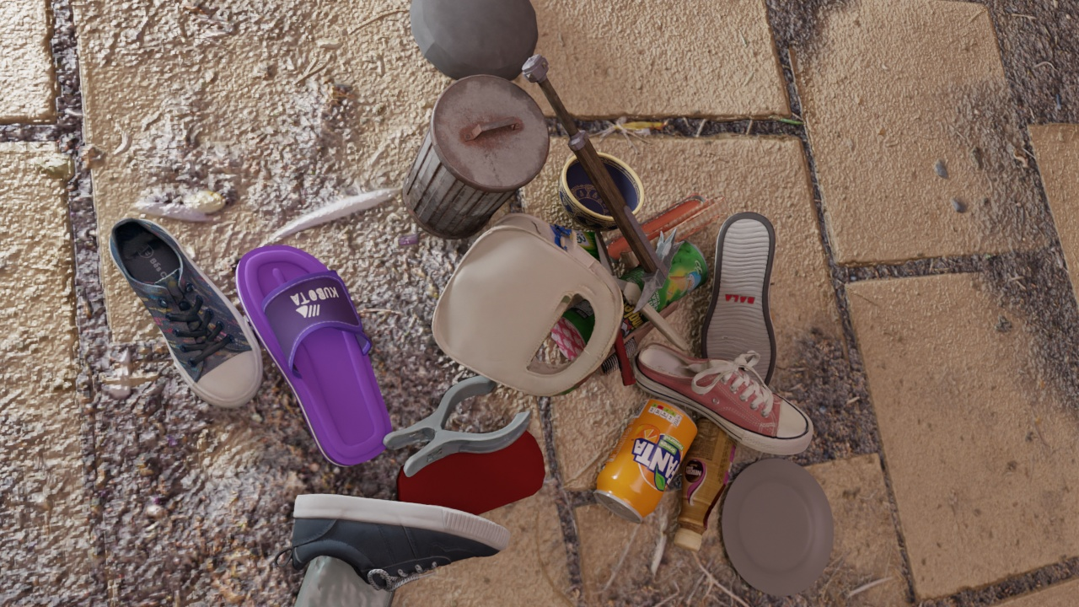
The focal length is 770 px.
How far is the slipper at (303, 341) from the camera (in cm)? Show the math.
Edge pixels: (265, 245), (373, 458)
Actual size across the line of sight ≈ 26.2 cm
Size in pixels = √((373 - 265)² + (458 - 245)²) = 239 px
Distance = focal length · actual size / size in pixels = 770 · 26.2 / 239 = 84.4 cm
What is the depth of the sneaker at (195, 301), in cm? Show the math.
Edge pixels: (131, 217), (243, 405)
Actual size across the line of sight ≈ 23.1 cm
Size in pixels = √((243 - 131)² + (405 - 217)²) = 219 px
Distance = focal length · actual size / size in pixels = 770 · 23.1 / 219 = 81.2 cm
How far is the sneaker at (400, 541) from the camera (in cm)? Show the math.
Edge pixels: (293, 524), (505, 547)
Actual size across the line of sight ≈ 21.9 cm
Size in pixels = √((505 - 293)² + (547 - 524)²) = 213 px
Distance = focal length · actual size / size in pixels = 770 · 21.9 / 213 = 79.2 cm
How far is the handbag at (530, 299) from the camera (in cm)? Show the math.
Edge pixels: (454, 270), (612, 348)
Actual size across the line of sight ≈ 20.7 cm
Size in pixels = √((612 - 454)² + (348 - 270)²) = 176 px
Distance = focal length · actual size / size in pixels = 770 · 20.7 / 176 = 90.6 cm
